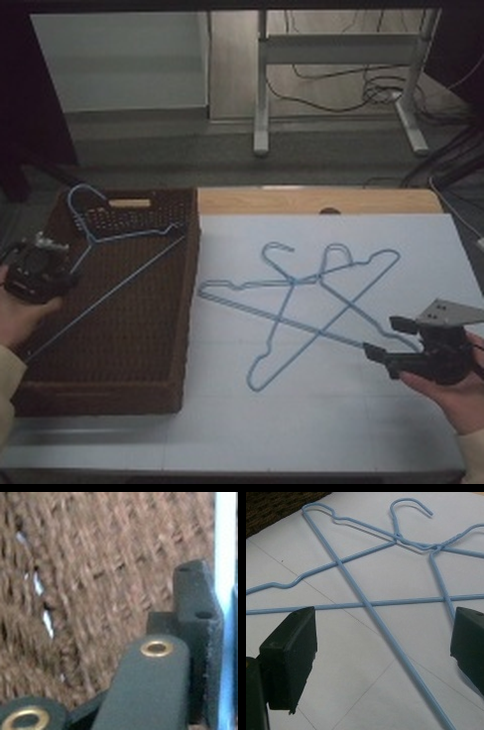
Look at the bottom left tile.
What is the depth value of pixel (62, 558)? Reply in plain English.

8.4 inches, roughly.

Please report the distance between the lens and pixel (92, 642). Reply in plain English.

7.7 inches, roughly.

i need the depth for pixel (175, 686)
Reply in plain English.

Depth: 2.7 inches.

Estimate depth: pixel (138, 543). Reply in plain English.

Its depth is about 8.0 inches.

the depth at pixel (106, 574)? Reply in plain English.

The camera is 8.0 inches from pixel (106, 574).

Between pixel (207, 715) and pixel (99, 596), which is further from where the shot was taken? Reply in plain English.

Pixel (99, 596) is more distant.

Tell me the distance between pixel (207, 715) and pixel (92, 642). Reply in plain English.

It's about 4.4 inches.

